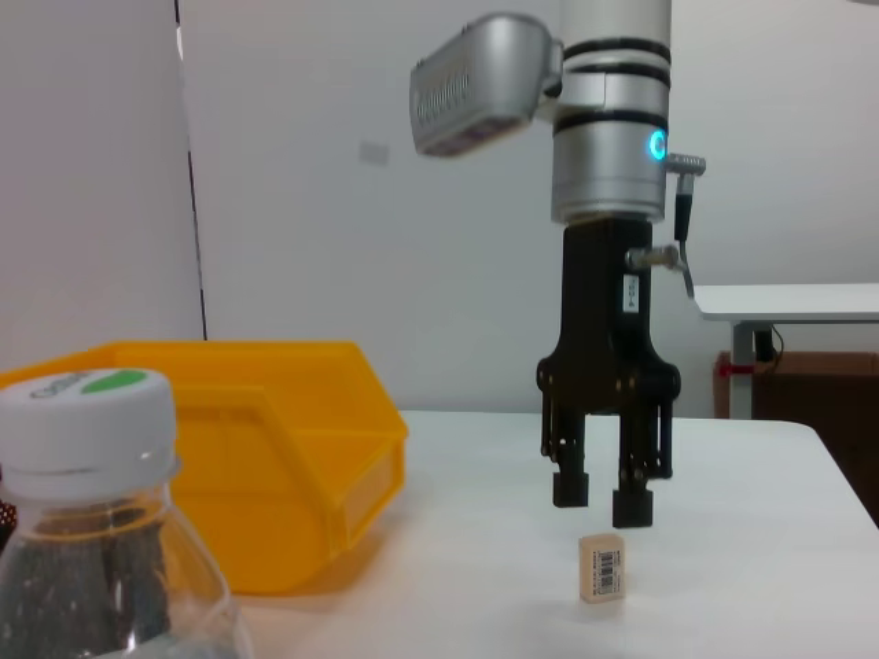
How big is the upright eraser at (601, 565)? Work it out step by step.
Physical size ≈ 3.6 cm
Edges: (601, 534), (601, 602)
Size in the image = 602 - 534 = 68 px
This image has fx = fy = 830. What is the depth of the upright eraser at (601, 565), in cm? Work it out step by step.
Distance from the camera = focal length × physical size / size in the image = 830 × 3.6 / 68 = 43.9 cm
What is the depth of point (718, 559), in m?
0.479
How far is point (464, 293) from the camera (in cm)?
83.1
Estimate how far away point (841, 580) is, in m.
0.449
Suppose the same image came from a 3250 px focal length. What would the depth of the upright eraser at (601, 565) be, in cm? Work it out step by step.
Distance from the camera = focal length × physical size / size in the image = 3250 × 3.6 / 68 = 172.1 cm
